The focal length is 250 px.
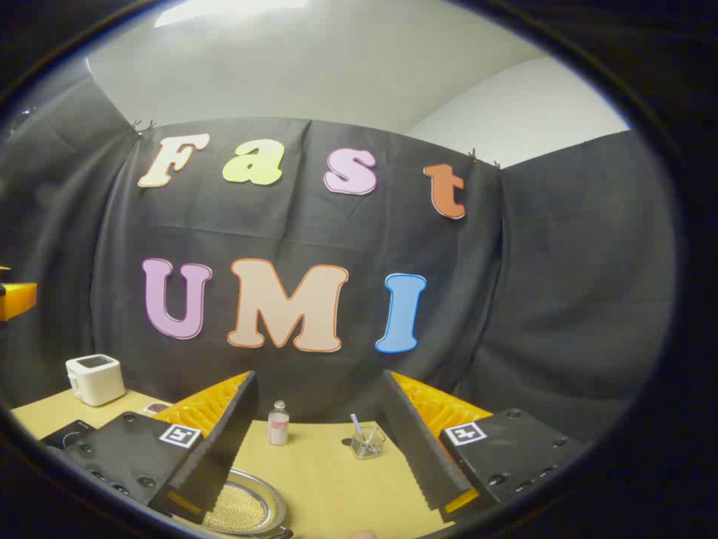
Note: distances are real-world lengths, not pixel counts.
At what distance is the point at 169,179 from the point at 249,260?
550 millimetres

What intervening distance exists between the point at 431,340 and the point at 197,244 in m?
0.910

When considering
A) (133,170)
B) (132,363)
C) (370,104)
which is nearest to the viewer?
(132,363)

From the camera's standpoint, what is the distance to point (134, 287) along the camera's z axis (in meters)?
0.588

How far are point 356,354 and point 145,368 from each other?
0.803m

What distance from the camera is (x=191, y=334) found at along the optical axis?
0.633 meters

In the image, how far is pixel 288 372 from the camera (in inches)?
27.83

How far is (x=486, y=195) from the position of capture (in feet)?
3.162

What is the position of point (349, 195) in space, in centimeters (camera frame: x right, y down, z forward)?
(-2.7, -30.8, 84.6)

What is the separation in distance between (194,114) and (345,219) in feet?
4.167

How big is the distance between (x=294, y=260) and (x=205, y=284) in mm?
314

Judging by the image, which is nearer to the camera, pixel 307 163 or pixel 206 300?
pixel 206 300

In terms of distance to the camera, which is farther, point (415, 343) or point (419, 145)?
point (419, 145)

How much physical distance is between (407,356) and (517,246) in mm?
660

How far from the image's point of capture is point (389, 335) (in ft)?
2.613

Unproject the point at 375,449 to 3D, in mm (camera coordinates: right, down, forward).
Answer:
(73, 555, 490)

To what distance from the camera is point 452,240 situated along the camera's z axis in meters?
0.916

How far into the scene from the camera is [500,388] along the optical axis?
67.4 centimetres

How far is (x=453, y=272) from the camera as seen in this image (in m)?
0.896

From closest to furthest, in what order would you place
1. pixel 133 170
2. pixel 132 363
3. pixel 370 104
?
pixel 132 363
pixel 133 170
pixel 370 104

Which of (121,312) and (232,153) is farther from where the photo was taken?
(232,153)

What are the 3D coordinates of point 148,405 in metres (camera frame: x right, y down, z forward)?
(-0.687, 0.532, 0.450)

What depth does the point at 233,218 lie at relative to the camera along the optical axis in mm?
728
